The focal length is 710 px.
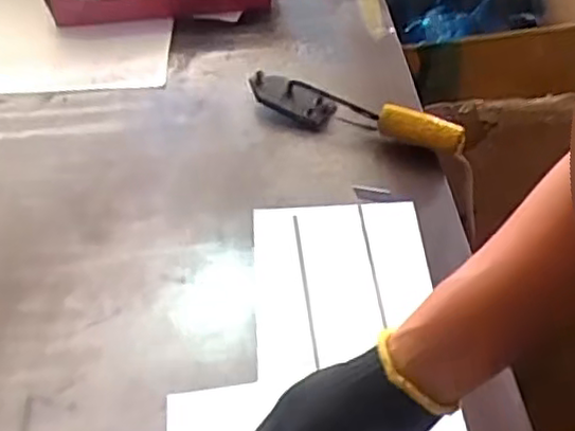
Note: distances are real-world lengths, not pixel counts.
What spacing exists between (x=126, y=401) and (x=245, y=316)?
0.130 m

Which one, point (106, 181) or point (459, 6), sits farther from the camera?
point (459, 6)

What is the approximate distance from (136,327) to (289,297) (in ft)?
0.477

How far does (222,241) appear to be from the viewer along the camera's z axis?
75.5 centimetres

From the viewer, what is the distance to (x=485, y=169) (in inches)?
50.11

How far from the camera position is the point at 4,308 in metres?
0.707

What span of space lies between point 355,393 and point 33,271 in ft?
1.271

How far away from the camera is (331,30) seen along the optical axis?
3.331 ft

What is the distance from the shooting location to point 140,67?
0.951m

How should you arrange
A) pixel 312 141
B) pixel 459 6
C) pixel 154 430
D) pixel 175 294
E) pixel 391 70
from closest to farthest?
1. pixel 154 430
2. pixel 175 294
3. pixel 312 141
4. pixel 391 70
5. pixel 459 6

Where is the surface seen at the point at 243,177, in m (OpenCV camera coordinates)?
(-0.048, -0.043, 0.808)

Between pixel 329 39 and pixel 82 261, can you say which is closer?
pixel 82 261

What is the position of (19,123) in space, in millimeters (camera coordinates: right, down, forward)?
(-314, -111, 893)

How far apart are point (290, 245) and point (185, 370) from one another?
0.579 feet

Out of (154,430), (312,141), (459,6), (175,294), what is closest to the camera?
(154,430)

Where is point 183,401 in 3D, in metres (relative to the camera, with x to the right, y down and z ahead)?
(-0.087, 0.161, 0.637)

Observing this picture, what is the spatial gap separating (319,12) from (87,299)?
55.7 centimetres

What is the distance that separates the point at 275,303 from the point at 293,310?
0.021 m

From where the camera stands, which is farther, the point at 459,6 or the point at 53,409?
the point at 459,6

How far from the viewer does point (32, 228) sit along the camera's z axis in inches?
30.45

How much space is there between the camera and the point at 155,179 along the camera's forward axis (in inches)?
32.23

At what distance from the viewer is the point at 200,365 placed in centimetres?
65.3

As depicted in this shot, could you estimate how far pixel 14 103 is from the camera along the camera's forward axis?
92.1 centimetres
